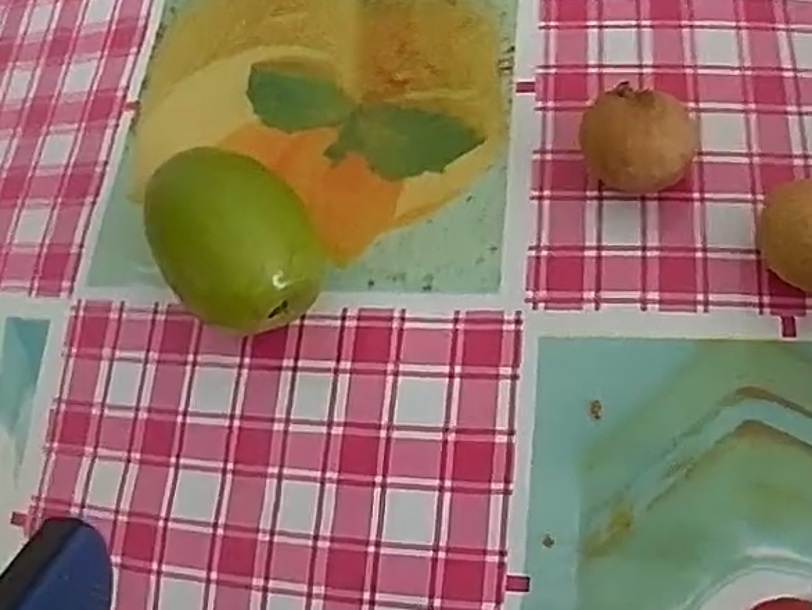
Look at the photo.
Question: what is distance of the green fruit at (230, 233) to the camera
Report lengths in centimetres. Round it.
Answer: The green fruit at (230, 233) sits about 18 centimetres away.

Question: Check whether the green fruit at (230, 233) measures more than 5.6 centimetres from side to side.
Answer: Nope

